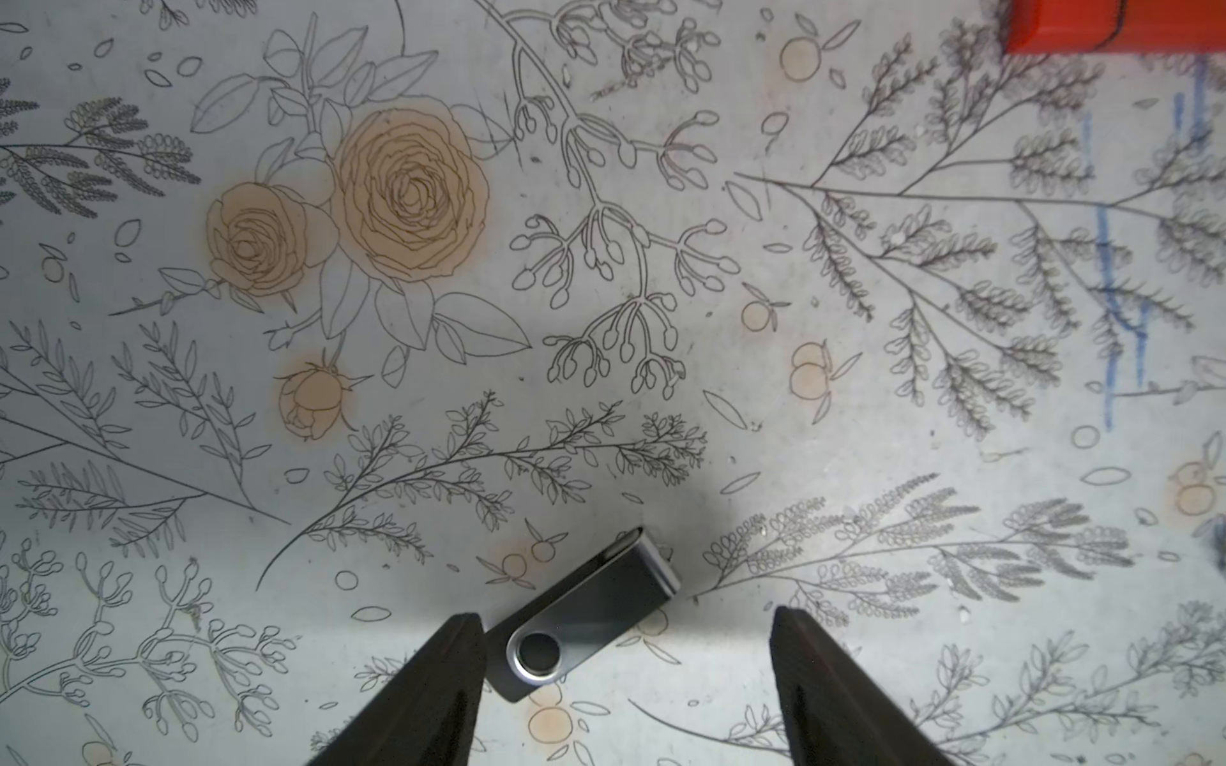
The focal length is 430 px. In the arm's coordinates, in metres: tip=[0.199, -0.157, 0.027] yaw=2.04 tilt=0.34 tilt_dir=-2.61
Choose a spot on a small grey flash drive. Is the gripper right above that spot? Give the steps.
Small grey flash drive: at (623, 583)
Where the gripper would land: (621, 598)
Error right in the picture ~ 0.000 m
Error up in the picture ~ 0.003 m
Picture right, in the arm's axes = (cos(yaw), sin(yaw)) = (cos(2.04), sin(2.04)) = (-0.452, 0.892)
Picture up, in the arm's axes = (-sin(yaw), cos(yaw)) = (-0.892, -0.452)
Move = error right * picture right + error up * picture up = 0.000 * (-0.452, 0.892) + 0.003 * (-0.892, -0.452) = (-0.003, -0.001) m
New position = tip + move = (0.199, -0.157) + (-0.003, -0.001) = (0.196, -0.158) m
Length of the move = sqrt((-0.003)**2 + (-0.001)**2) = 0.003 m
Lined up (within 0.02 m)? 0.003 < 0.02, so yes
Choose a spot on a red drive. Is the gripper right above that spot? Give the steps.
Red drive: at (1053, 25)
Where the gripper would land: (621, 598)
Error right in the picture ~ 0.089 m
Error up in the picture ~ 0.118 m
Picture right, in the arm's axes = (cos(yaw), sin(yaw)) = (cos(2.04), sin(2.04)) = (-0.452, 0.892)
Picture up, in the arm's axes = (-sin(yaw), cos(yaw)) = (-0.892, -0.452)
Move = error right * picture right + error up * picture up = 0.089 * (-0.452, 0.892) + 0.118 * (-0.892, -0.452) = (-0.145, 0.026) m
New position = tip + move = (0.199, -0.157) + (-0.145, 0.026) = (0.054, -0.131) m
Length of the move = sqrt((-0.145)**2 + 0.026**2) = 0.147 m
Lined up (within 0.02 m)? 0.147 >= 0.02, so no
